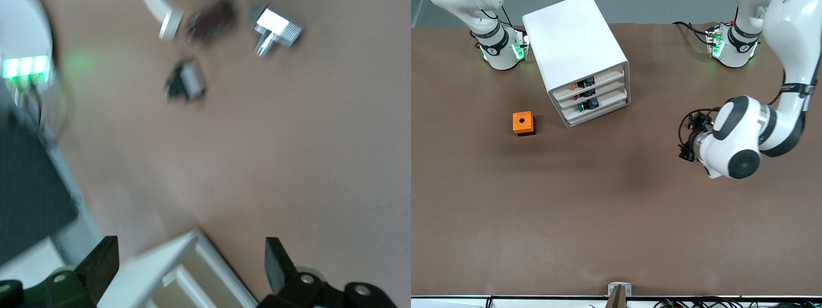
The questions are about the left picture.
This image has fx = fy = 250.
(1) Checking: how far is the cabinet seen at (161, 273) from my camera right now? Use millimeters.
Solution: 400
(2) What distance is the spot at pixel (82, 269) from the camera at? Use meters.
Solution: 0.12
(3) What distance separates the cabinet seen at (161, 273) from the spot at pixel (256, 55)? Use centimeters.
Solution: 35
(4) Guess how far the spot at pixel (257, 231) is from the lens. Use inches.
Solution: 16
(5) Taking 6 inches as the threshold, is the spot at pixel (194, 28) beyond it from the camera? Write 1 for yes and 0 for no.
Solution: 1
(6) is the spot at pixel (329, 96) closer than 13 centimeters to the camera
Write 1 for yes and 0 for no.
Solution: 0
